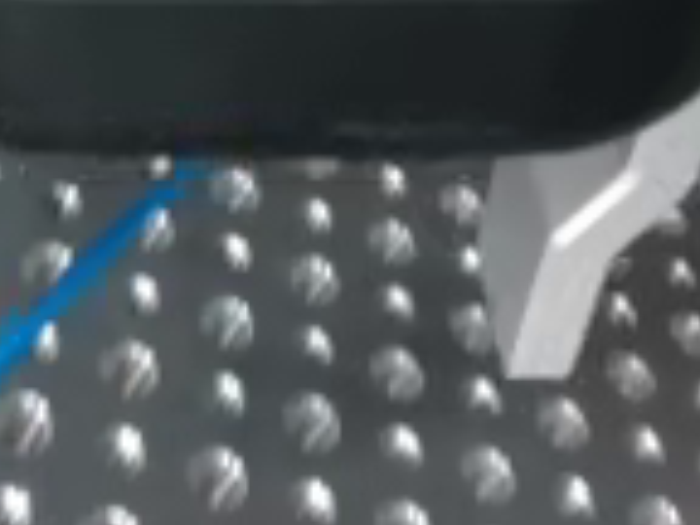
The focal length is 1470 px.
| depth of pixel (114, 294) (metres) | 0.214 |
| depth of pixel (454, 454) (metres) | 0.225 |
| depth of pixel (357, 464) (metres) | 0.215 |
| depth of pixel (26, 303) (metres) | 0.206 |
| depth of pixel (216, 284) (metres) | 0.225 |
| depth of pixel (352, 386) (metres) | 0.224 |
